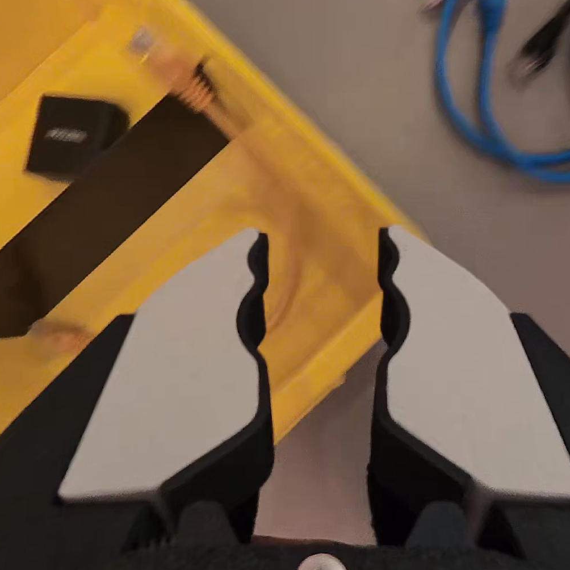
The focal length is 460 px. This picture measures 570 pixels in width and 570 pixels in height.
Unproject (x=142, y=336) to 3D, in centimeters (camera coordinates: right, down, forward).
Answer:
(-2.6, 1.0, 9.1)

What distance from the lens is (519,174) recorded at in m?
0.257

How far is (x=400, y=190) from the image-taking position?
0.270 m

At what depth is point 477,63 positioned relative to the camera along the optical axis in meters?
0.266

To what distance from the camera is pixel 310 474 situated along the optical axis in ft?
0.885

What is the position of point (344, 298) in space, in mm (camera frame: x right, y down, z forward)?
(38, 7, 270)

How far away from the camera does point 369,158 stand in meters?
0.275

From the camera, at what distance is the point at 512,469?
63 mm

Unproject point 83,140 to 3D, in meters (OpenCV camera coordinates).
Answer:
(-0.118, -0.087, 0.284)

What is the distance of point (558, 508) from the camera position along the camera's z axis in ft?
0.190

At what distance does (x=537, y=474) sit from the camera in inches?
2.42

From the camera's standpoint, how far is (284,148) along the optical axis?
21.6 cm
